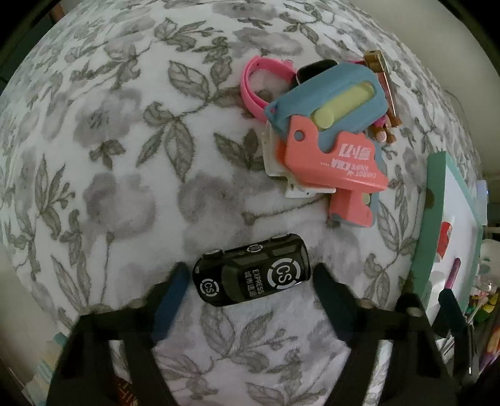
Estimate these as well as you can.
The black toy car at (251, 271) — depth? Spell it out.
ten centimetres
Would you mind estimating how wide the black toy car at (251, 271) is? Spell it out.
three centimetres
